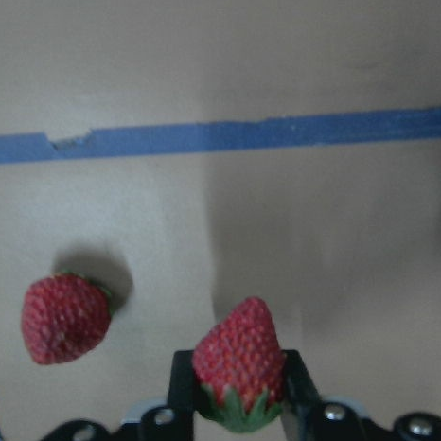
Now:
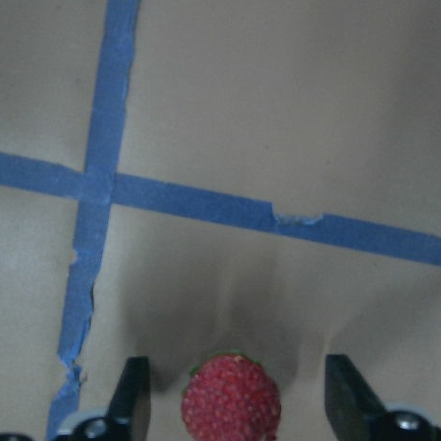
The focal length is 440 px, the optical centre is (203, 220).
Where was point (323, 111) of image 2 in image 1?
[48, 35]
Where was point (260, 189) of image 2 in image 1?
[28, 123]
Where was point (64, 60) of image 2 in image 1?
out of view
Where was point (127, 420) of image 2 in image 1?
on the gripper
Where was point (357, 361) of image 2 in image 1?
[182, 259]
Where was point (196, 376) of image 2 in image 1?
[29, 298]
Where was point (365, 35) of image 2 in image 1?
out of view
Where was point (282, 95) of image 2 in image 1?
[8, 32]
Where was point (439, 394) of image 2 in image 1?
[274, 274]
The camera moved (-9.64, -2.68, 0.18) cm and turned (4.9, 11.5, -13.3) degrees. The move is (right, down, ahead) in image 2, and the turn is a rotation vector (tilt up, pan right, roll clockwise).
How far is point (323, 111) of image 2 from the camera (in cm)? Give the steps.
Same point in image 1: (48, 35)
Lens distortion: small
With the camera's turn undone = (48, 35) rotated by (-4.9, -11.5, 13.3) degrees = (-5, 22)
Shift in x = -5 - 323 = -328 px
Pixels from centre = -5 - 203 = -208 px
Depth = (focal length * move right - pixels from centre * move ahead) / shift = (440 * (-9.64) - (-208) * 0.18) / (-328) = (-4241.6 - (-37.44)) / (-328) = -4204.16 / (-328) = 12.8 cm
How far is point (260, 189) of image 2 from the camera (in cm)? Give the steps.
Same point in image 1: (28, 123)
Lens distortion: small
With the camera's turn undone = (28, 123) rotated by (-4.9, -11.5, 13.3) degrees = (-53, 103)
Shift in x = -53 - 260 = -313 px
Pixels from centre = -53 - 203 = -256 px
Depth = (focal length * move right - pixels from centre * move ahead) / shift = (440 * (-9.64) - (-256) * 0.18) / (-313) = (-4241.6 - (-46.08)) / (-313) = -4195.52 / (-313) = 13.4 cm
